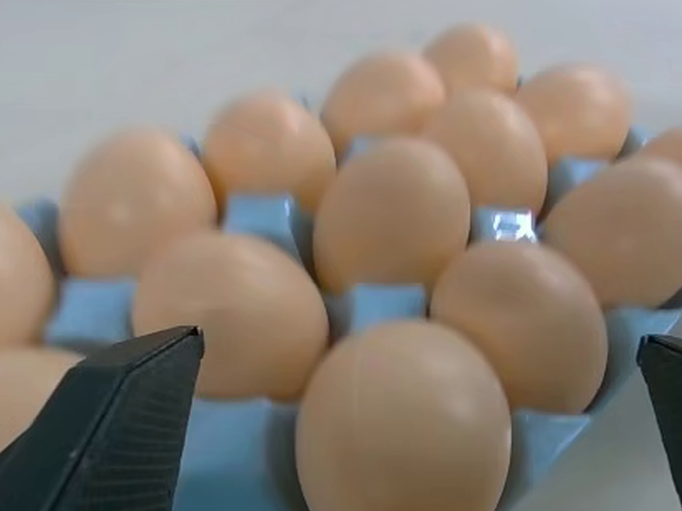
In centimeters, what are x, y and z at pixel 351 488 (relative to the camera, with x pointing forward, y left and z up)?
(10.6, -0.2, -3.9)

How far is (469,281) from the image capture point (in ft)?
0.48

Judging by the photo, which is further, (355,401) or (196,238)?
(196,238)

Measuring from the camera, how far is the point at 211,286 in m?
0.14

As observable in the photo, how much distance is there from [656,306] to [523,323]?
0.184ft

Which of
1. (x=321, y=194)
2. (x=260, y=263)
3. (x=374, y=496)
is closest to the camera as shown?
(x=374, y=496)

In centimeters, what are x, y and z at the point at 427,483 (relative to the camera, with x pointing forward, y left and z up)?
(10.4, -1.4, -3.7)

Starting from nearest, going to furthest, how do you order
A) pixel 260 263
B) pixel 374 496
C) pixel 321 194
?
pixel 374 496 → pixel 260 263 → pixel 321 194

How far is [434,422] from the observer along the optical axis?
0.11 metres

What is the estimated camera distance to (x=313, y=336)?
14.1 cm

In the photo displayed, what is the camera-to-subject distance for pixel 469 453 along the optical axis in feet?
0.35

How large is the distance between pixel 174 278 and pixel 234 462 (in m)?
0.04

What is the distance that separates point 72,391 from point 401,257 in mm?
97

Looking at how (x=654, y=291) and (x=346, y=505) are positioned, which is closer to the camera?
(x=346, y=505)

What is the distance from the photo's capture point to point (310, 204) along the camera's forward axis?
18.5 centimetres

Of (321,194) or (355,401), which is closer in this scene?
(355,401)

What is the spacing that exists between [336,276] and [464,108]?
0.219ft

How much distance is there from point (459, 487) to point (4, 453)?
0.07 meters

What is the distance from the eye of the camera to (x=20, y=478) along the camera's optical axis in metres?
0.06

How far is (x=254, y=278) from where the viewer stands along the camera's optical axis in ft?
0.46

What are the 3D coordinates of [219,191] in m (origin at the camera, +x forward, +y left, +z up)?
(0.184, 0.034, 0.017)

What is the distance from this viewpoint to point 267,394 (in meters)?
0.13

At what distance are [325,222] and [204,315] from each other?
4.6cm
